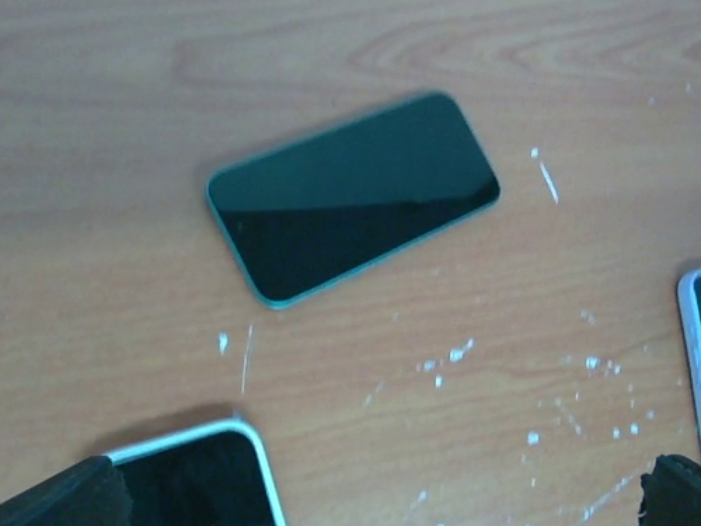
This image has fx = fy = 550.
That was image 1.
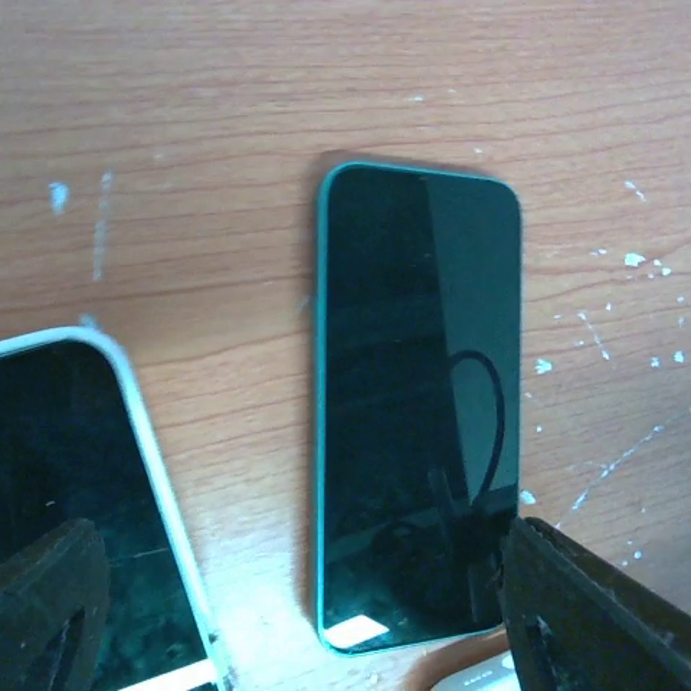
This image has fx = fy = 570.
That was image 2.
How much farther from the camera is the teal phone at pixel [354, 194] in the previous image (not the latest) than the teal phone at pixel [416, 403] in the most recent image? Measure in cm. 10.2 cm.
